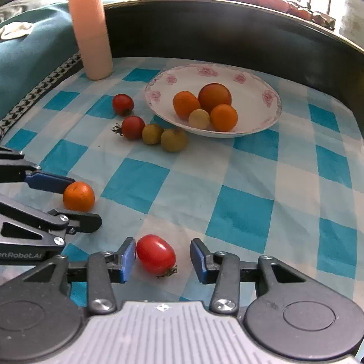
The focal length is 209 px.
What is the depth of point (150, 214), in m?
0.19
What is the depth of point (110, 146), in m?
0.25
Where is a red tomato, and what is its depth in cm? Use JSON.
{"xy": [156, 255], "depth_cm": 13.1}
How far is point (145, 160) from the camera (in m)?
0.23
